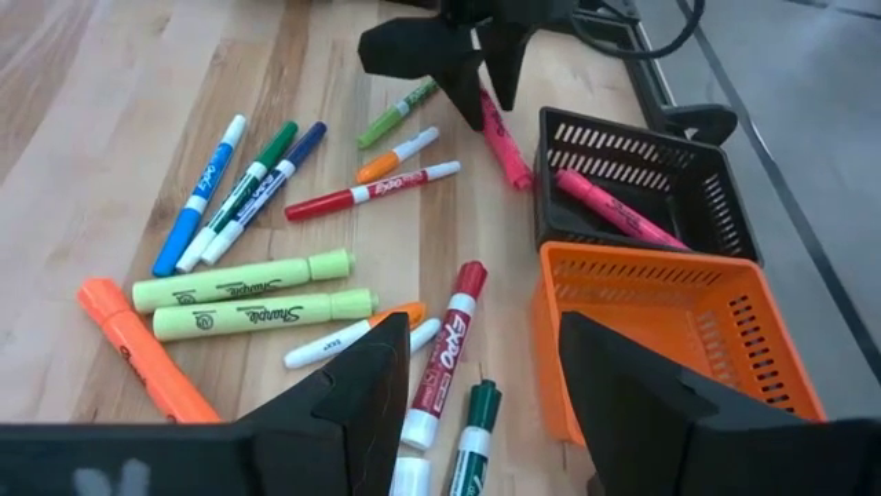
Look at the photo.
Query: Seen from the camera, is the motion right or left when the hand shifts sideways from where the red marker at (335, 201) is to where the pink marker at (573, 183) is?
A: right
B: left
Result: A
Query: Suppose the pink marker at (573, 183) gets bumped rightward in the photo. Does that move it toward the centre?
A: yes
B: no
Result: B
